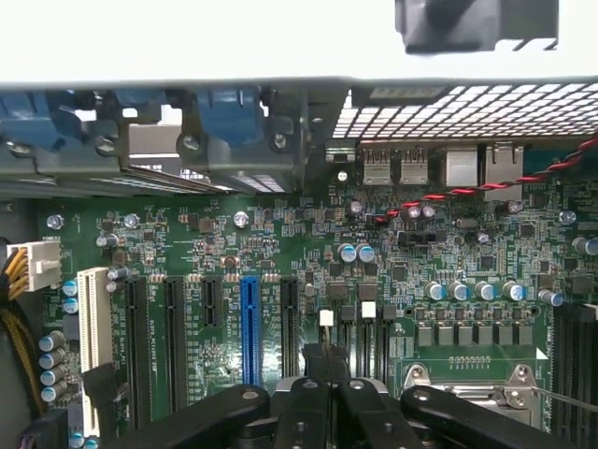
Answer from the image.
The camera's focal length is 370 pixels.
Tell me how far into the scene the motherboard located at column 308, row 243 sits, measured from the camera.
0.197 m
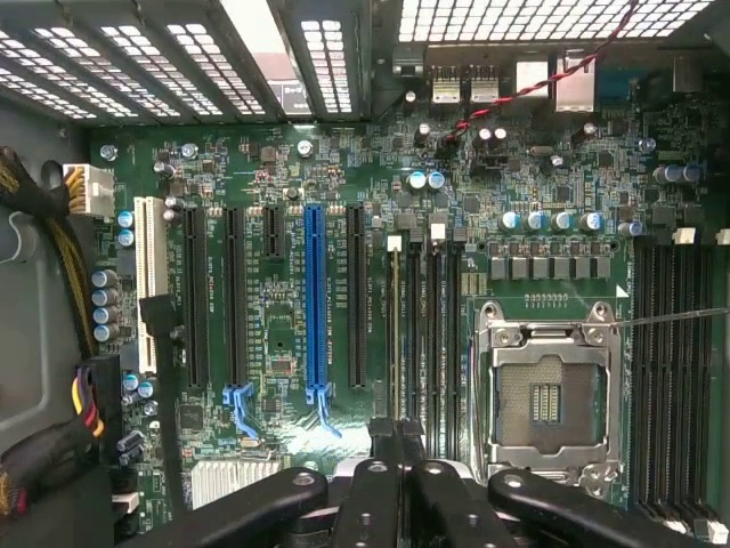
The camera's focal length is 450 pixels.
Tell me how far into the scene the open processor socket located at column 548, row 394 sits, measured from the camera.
0.230 m
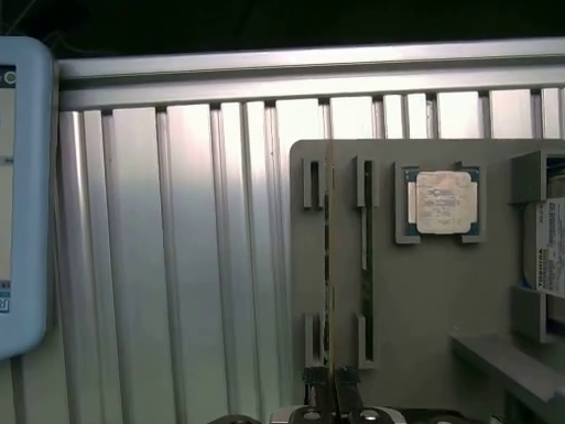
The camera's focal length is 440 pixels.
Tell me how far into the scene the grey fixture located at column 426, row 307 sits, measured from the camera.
0.305 m
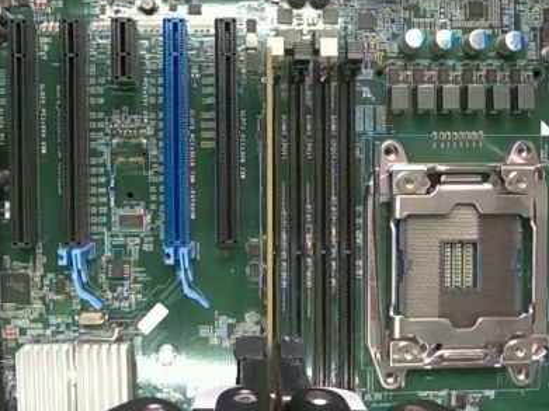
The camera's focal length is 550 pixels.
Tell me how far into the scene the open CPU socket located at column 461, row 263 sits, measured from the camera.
0.239 m
